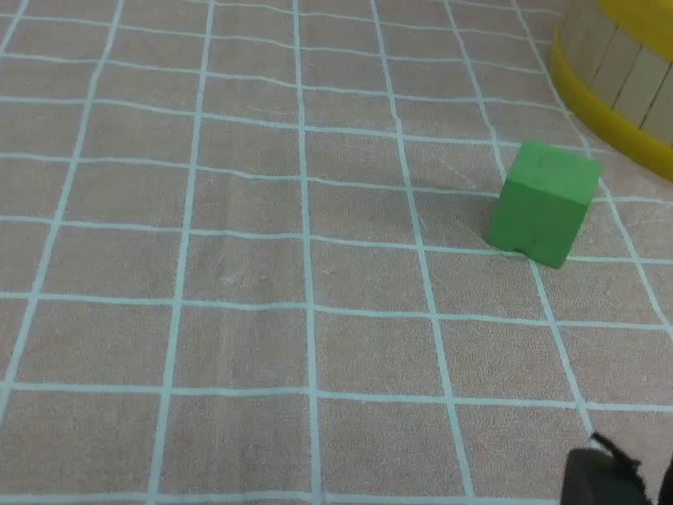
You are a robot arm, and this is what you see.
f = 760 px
How much is the width of the green cube at (x=542, y=204)?
Options: 0.035 metres | 0.070 metres
Answer: 0.035 metres
camera to the green cube at (x=542, y=204) distance pls
Options: 0.309 metres | 0.164 metres
Answer: 0.309 metres
